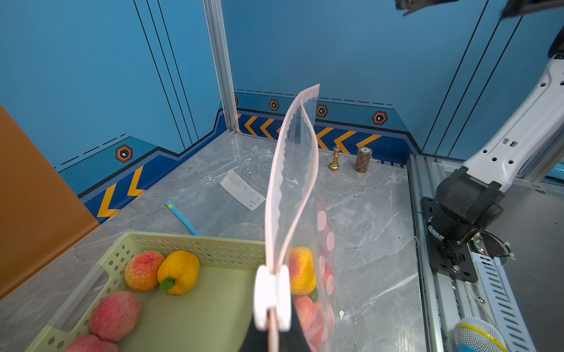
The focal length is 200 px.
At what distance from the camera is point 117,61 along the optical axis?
1.610 ft

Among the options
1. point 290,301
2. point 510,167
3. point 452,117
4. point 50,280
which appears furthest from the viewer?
point 452,117

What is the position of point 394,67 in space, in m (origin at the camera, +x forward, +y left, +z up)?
(0.577, -0.347, 0.287)

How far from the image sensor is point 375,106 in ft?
2.142

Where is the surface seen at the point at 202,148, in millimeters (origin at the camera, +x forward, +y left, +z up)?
(770, 288, 86)

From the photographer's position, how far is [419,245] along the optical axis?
424 mm

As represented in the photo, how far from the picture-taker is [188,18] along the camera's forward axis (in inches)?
25.30

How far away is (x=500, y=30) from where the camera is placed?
1.493ft

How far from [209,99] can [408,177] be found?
0.763 meters

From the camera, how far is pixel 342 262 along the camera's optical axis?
40.2 cm

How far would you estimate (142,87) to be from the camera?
21.91 inches

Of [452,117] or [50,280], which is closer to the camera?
[50,280]

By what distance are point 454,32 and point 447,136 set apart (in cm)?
26.7

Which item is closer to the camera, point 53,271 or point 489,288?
point 489,288

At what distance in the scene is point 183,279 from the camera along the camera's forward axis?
0.342 meters

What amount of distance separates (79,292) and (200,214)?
247 mm

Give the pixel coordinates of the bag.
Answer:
[293, 182]

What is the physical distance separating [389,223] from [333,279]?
0.205 metres
